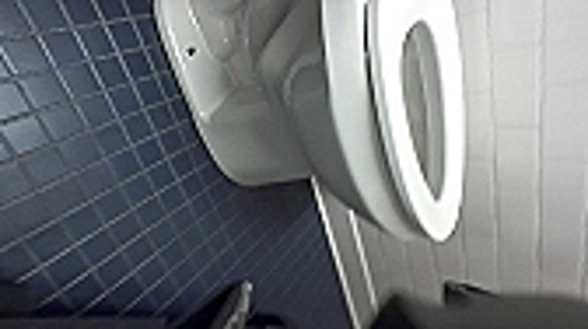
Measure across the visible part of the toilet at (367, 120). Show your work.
Actual span ≈ 53.6 cm
Opposite edges: (194, 120), (463, 120)
Apparent span = 463 - 194 = 269 px
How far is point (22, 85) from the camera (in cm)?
46.2
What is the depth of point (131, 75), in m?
0.581
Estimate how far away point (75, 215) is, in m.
0.513
